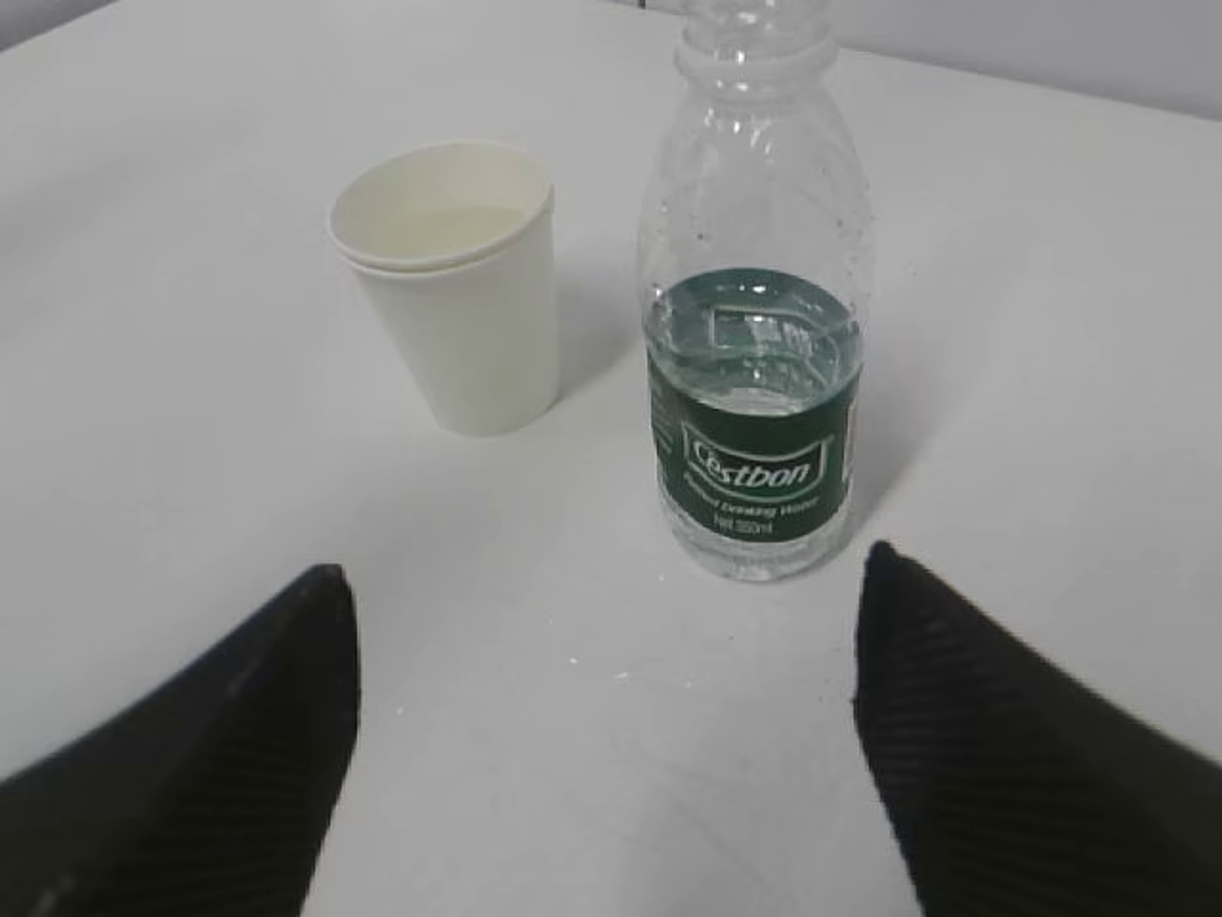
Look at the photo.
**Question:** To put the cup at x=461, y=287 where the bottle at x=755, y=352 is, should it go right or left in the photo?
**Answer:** right

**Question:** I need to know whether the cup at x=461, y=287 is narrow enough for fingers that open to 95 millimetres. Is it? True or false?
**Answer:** true

